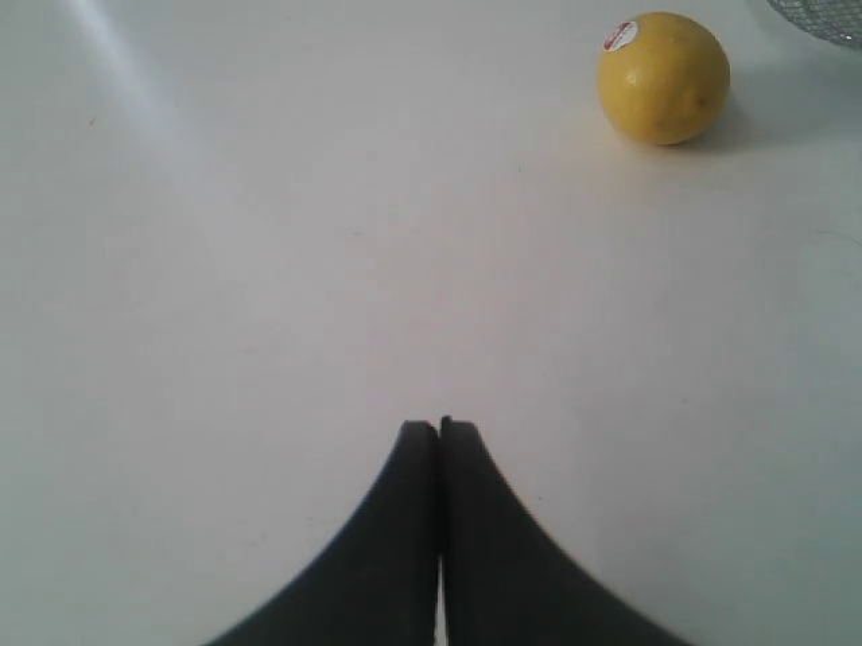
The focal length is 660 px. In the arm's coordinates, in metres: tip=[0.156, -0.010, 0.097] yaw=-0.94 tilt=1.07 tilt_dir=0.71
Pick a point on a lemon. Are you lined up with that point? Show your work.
Lemon: pixel (663, 80)
Spot straight below the gripper: (486, 628)
Error right in the image ≈ 0.091 m
Error up in the image ≈ 0.204 m
Image right, in the arm's axes = (cos(yaw), sin(yaw)) = (cos(-0.94), sin(-0.94)) = (0.590, -0.808)
Image up, in the arm's axes = (-sin(yaw), cos(yaw)) = (0.808, 0.590)
Move = error right × image right + error up × image up = 0.091 × (0.590, -0.808) + 0.204 × (0.808, 0.590) = (0.219, 0.047) m
Goal = tip + move = (0.156, -0.010) + (0.219, 0.047) = (0.375, 0.037) m
Length of the move = √(0.219² + 0.047²) = 0.224 m
Lined up (within 0.02 m)? 0.224 ≥ 0.02, so no
